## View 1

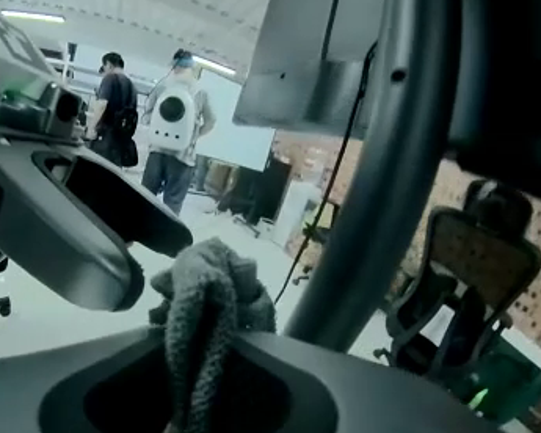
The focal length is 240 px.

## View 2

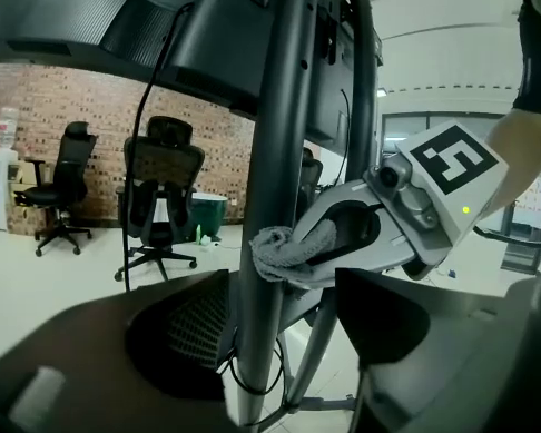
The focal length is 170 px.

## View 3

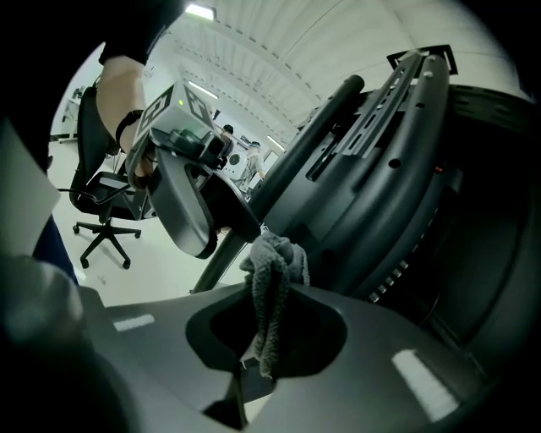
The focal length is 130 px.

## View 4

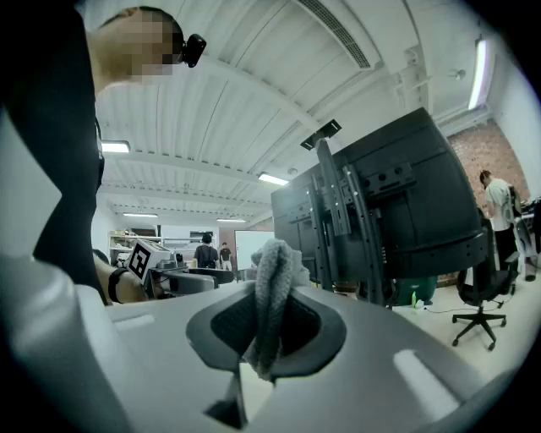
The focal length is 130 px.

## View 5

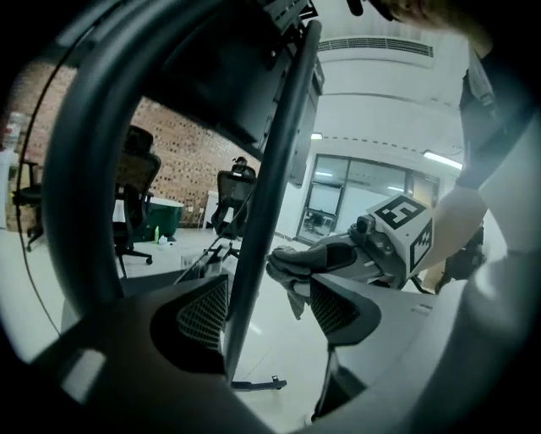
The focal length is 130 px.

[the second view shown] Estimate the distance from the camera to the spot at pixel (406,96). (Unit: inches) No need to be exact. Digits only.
84
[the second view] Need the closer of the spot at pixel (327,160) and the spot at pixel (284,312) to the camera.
spot at pixel (284,312)
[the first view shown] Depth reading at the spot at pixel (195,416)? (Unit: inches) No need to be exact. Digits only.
3
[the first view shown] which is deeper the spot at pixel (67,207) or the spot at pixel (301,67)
spot at pixel (301,67)
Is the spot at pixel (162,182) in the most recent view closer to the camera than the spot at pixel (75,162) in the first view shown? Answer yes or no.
no
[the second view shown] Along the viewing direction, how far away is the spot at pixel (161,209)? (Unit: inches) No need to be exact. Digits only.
43
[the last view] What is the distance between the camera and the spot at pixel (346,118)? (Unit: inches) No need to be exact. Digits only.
80
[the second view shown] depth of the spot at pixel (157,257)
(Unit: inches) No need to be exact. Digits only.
53
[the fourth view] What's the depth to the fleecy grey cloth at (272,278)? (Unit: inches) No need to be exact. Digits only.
3
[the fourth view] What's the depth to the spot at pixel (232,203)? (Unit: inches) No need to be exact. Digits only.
165
